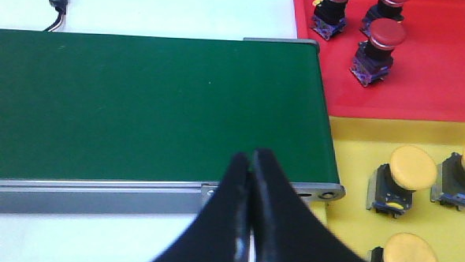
> Are your fingers closer to the red tray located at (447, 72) or the yellow button located at (414, 171)?
yellow button
